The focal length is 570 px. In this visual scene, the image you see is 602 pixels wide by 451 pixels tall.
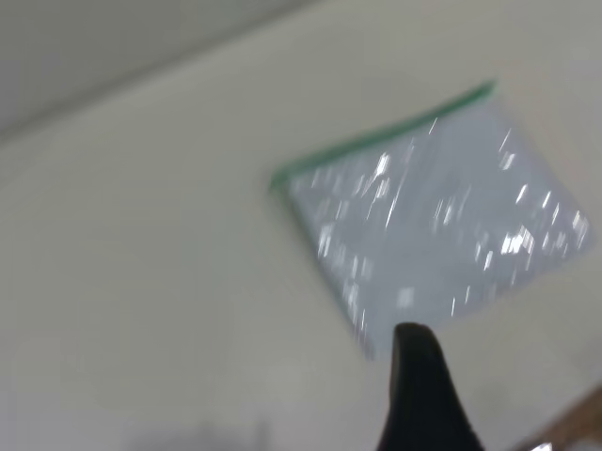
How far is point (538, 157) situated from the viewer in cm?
70.8

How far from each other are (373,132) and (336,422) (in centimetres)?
33.7

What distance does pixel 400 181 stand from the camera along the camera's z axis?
2.212 feet

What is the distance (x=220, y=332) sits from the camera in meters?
0.593

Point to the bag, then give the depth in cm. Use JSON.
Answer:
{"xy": [432, 215], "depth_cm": 66.5}

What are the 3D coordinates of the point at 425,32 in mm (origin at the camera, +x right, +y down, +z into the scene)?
(153, -261, 754)

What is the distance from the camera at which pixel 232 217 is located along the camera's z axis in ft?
2.089

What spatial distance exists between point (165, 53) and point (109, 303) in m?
0.290

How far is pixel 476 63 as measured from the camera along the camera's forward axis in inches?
29.30

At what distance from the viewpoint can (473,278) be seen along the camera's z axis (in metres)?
0.646

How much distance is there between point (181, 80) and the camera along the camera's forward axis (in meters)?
0.682

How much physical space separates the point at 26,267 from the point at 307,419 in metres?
0.322

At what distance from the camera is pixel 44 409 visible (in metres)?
0.549

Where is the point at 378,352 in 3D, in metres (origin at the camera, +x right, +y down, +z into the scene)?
(0.075, 0.127, 0.606)

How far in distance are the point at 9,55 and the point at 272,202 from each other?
0.956 feet
